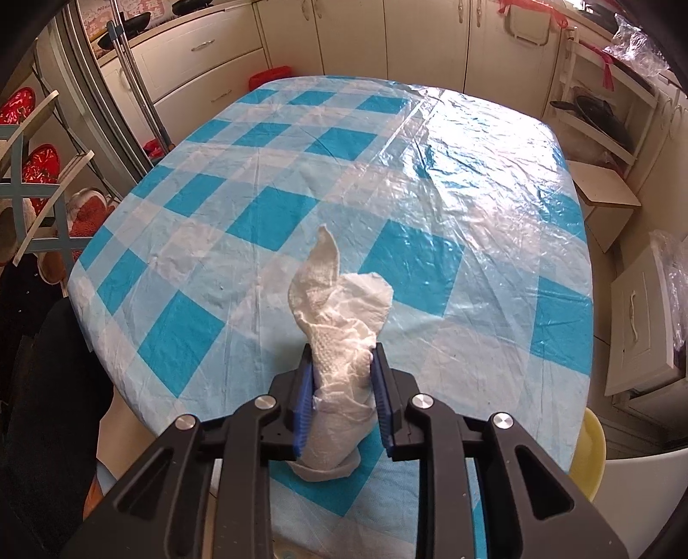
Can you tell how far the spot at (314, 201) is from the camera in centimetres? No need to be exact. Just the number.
19
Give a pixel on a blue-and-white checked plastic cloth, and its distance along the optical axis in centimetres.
(430, 193), 18 cm
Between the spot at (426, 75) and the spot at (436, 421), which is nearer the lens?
spot at (436, 421)
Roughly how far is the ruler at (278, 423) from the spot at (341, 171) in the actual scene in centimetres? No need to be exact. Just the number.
not in the image
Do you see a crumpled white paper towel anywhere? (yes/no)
yes
